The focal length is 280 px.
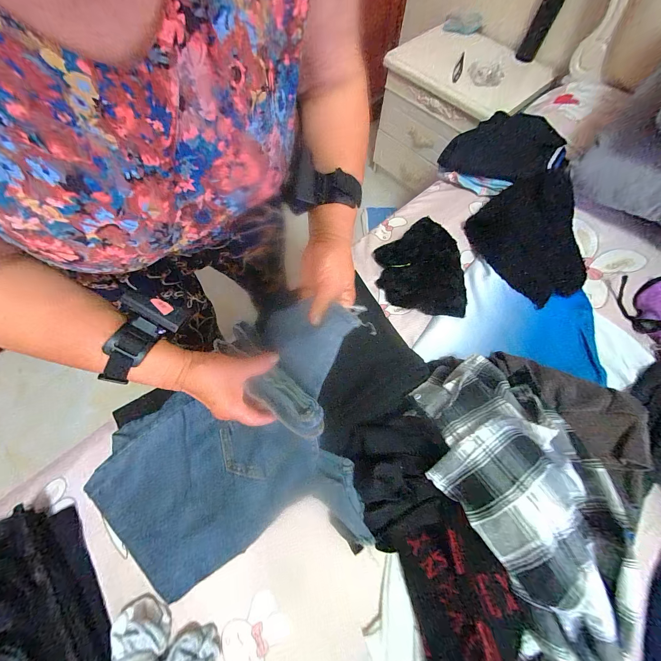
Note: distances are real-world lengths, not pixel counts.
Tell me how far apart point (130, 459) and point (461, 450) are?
0.451m

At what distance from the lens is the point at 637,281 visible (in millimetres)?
630

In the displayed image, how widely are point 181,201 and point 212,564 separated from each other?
0.438 metres

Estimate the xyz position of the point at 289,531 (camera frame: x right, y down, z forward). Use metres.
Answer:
(-0.063, 0.311, 0.440)

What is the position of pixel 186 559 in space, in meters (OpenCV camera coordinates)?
(-0.190, 0.301, 0.373)

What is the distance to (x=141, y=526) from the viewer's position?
0.385 metres

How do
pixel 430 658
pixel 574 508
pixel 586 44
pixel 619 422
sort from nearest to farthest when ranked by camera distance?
pixel 574 508 < pixel 430 658 < pixel 619 422 < pixel 586 44

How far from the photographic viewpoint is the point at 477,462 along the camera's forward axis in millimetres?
336

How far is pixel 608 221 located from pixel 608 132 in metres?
0.192

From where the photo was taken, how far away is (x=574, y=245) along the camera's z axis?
2.063 feet

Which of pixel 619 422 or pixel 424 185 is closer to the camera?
pixel 619 422

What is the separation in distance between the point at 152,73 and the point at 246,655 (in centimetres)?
62.3

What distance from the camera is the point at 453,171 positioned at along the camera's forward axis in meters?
0.733

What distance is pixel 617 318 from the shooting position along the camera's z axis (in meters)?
0.574

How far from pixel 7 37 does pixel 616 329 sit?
828 mm

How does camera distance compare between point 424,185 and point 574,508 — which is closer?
point 574,508

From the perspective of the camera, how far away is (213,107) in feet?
0.658

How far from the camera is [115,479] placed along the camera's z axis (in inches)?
15.71

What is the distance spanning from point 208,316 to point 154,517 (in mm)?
361

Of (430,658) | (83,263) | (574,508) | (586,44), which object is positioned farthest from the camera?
(586,44)

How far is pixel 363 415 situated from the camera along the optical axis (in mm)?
466

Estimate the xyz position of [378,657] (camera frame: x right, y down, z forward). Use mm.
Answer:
(62, 426, 369)

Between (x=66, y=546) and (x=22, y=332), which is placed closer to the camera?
(x=22, y=332)
